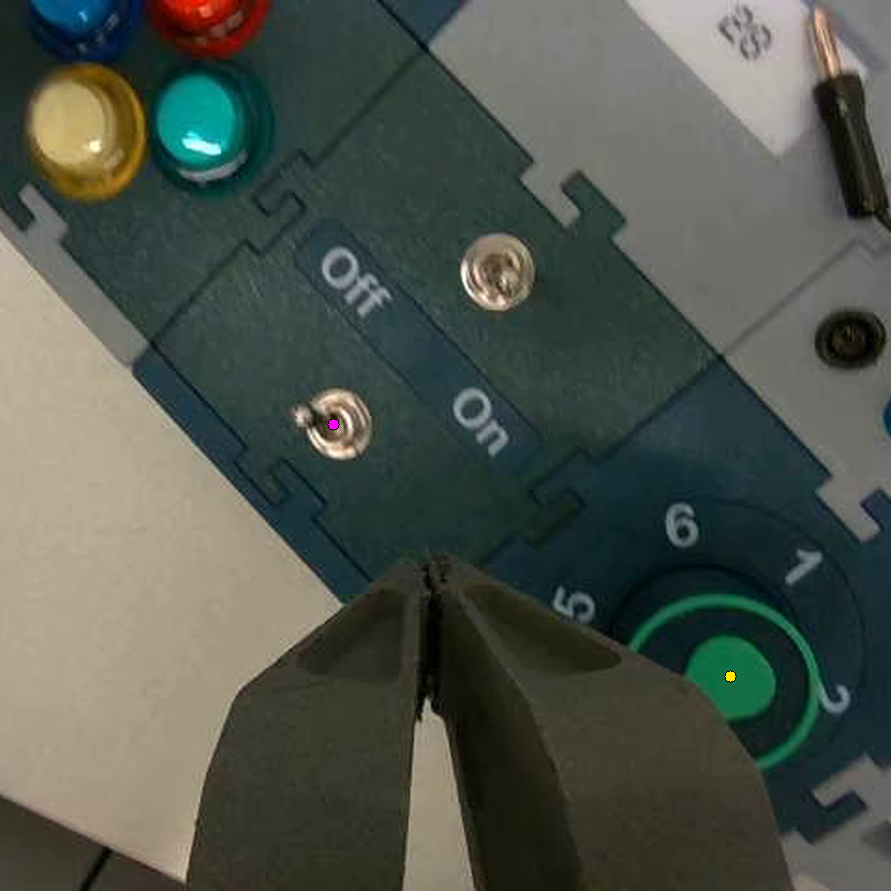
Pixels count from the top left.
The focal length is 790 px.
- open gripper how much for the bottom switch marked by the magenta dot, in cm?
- 1.7 centimeters.
